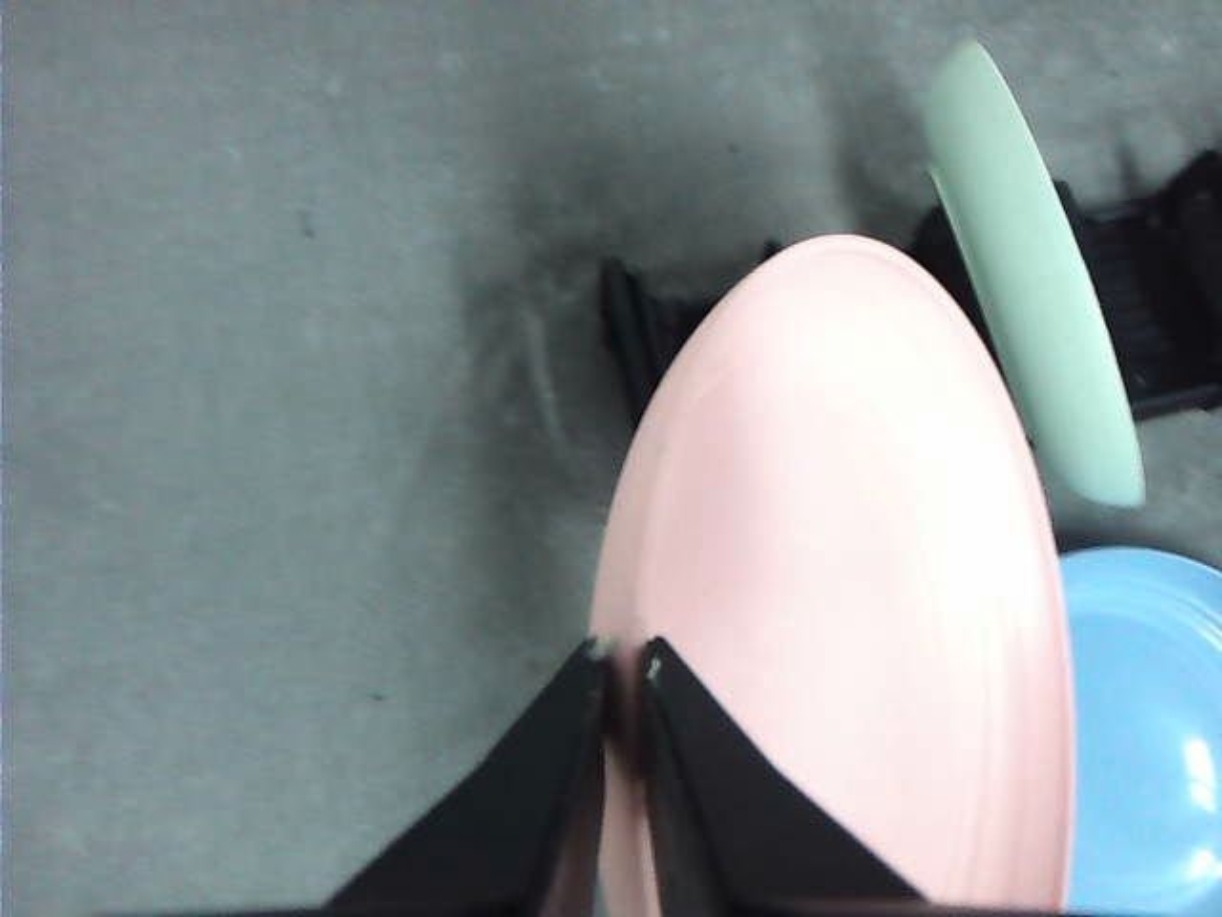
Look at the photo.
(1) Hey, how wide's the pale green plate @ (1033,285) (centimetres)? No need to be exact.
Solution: 4
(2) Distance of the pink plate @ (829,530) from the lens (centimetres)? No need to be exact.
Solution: 22
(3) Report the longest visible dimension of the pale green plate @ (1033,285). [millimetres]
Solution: 176
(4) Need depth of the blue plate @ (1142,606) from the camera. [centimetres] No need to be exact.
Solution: 42
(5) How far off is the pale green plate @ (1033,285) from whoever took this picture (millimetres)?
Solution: 284
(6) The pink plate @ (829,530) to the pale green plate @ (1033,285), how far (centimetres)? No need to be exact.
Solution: 13
